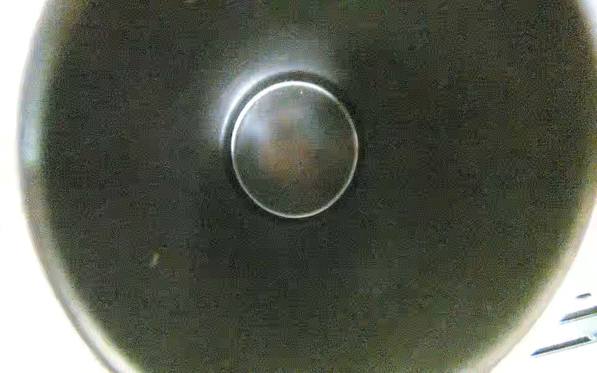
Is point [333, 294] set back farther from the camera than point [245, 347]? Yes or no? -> Yes.
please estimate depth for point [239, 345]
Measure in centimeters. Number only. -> 6.0
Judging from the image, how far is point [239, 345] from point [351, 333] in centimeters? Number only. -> 3.5
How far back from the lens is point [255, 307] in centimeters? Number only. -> 7.6
